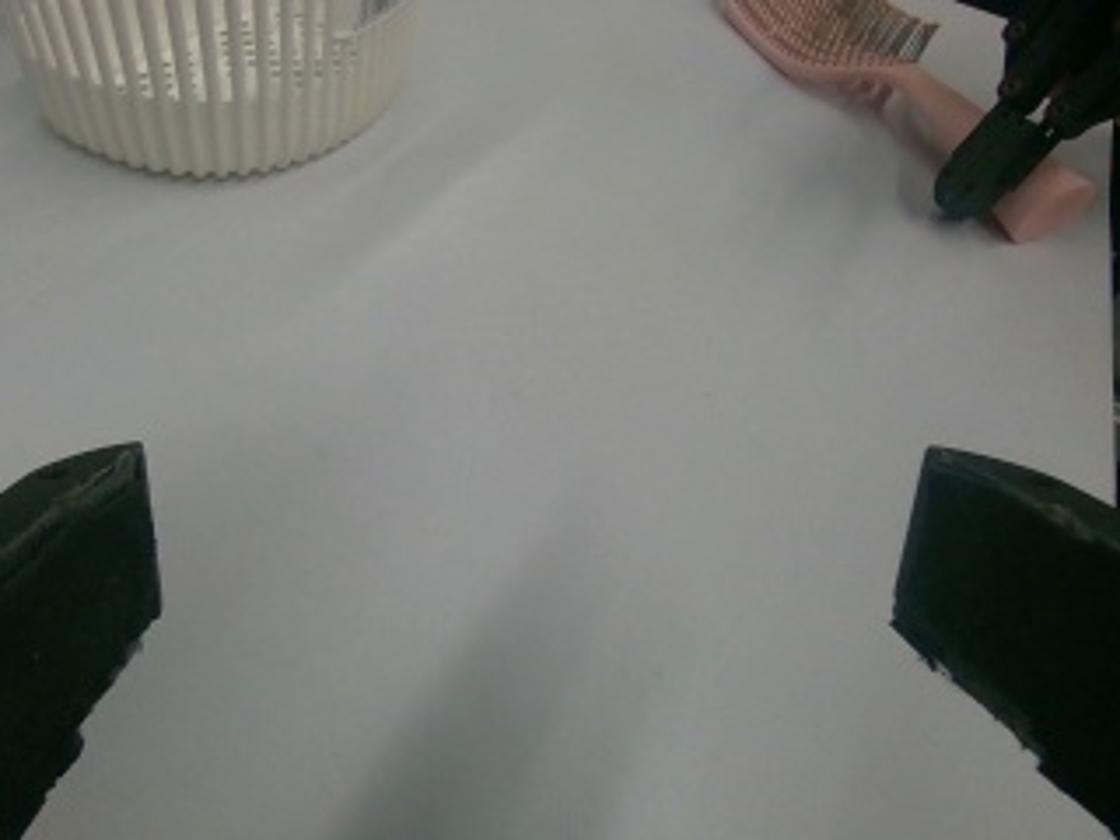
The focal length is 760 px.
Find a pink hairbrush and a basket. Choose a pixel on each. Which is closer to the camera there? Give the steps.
Pink hairbrush: pixel (946, 92), depth ≈ 36.2 cm
Basket: pixel (208, 78), depth ≈ 23.0 cm
Comparison: 23.0 < 36.2
Answer: basket
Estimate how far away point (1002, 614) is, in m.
0.07
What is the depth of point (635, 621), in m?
0.18
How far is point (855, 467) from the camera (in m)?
0.23
